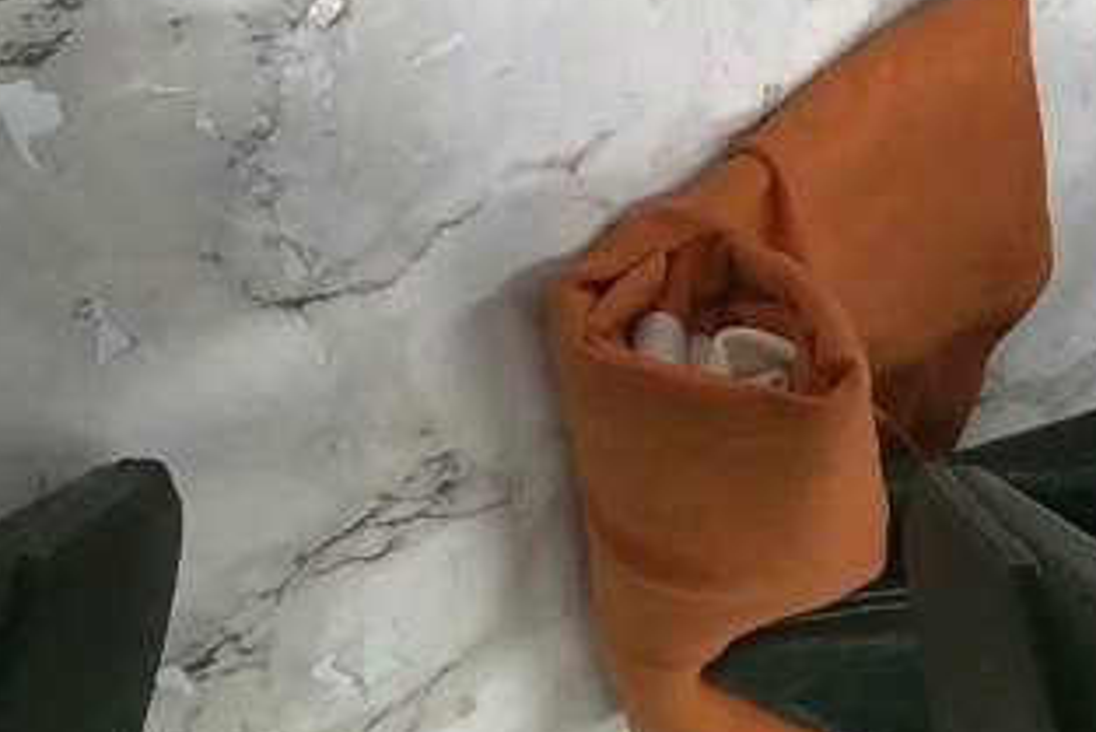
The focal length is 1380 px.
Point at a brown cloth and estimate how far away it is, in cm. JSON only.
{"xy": [873, 229], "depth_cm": 22.5}
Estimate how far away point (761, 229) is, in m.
0.208
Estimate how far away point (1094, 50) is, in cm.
26.9
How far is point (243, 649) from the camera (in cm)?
18.1
